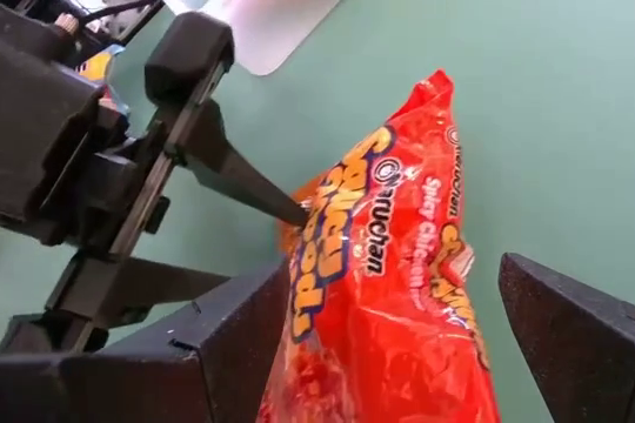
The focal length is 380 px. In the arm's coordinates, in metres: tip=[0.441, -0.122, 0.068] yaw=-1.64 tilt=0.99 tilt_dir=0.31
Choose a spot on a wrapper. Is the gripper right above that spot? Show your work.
Wrapper: pixel (382, 293)
Going straight down, the gripper lands at: (430, 295)
Gap right in the picture ≈ -0.013 m
Gap up in the picture ≈ 0.001 m
Picture right, in the arm's axes = (cos(yaw), sin(yaw)) = (cos(-1.64), sin(-1.64)) = (-0.069, -0.998)
Picture up, in the arm's axes = (-sin(yaw), cos(yaw)) = (0.998, -0.069)
Move = gap right * picture right + gap up * picture up = -0.013 * (-0.069, -0.998) + 0.001 * (0.998, -0.069) = (0.002, 0.013) m
New position = tip + move = (0.441, -0.122) + (0.002, 0.013) = (0.443, -0.109) m
Length of the move = sqrt(0.002^2 + 0.013^2) = 0.013 m
Lined up (within 0.02 m)? 0.013 < 0.02, so yes
